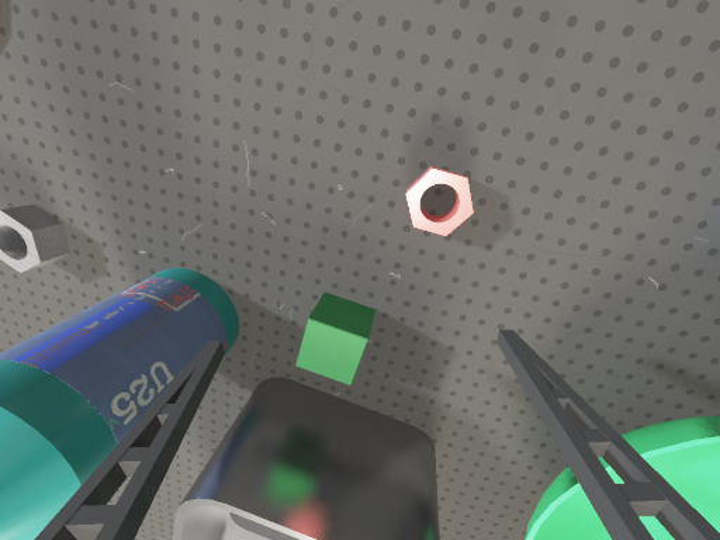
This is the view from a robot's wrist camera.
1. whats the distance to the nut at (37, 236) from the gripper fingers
That's about 20 cm.
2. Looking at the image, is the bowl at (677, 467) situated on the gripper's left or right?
Right, as far as I can tell.
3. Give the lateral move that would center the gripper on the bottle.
It comes to 9 cm left.
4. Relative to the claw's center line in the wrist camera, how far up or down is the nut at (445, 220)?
Go 3 cm up.
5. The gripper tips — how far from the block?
I'd put it at 4 cm.
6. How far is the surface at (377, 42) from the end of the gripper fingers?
It's 12 cm.
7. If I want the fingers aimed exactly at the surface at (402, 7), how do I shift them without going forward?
Shift it 2 cm right and 10 cm up.
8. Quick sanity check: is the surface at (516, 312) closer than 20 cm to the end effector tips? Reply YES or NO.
YES
